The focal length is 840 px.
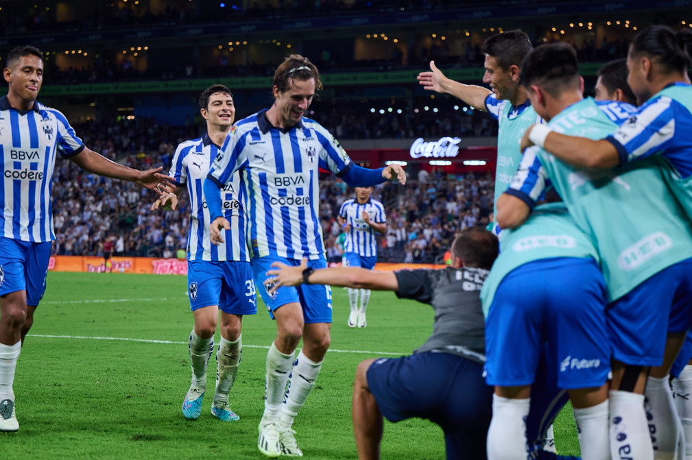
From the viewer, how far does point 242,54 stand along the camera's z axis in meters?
54.5

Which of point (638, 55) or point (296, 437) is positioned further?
point (296, 437)

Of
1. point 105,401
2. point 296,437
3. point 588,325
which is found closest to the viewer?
point 588,325

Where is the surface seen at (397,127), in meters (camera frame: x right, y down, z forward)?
(2.80, -5.60, 45.73)

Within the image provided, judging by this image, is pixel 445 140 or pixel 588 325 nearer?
pixel 588 325

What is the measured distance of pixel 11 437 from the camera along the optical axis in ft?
19.4

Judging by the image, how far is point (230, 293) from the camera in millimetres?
7345

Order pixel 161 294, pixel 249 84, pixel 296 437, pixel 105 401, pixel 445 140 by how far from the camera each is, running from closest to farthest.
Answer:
pixel 296 437 < pixel 105 401 < pixel 161 294 < pixel 445 140 < pixel 249 84

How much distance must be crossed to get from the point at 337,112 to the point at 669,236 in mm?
45831

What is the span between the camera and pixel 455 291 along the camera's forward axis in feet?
13.4

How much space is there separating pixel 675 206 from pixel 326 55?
48449 mm

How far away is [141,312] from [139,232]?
23013 millimetres

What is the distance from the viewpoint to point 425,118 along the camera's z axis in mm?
45466

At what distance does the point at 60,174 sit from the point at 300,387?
45.2 meters

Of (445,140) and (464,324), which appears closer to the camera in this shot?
(464,324)

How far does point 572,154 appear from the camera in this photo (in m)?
3.56

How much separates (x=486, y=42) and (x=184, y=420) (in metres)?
3.84

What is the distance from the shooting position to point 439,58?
154 feet

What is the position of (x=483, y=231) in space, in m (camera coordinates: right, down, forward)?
(0.69, 0.01, 4.22)

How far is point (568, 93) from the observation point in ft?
12.7

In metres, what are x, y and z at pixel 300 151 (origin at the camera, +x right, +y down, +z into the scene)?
(-0.33, -0.57, 6.04)

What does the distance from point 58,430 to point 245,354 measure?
471cm

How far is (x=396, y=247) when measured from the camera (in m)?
34.4
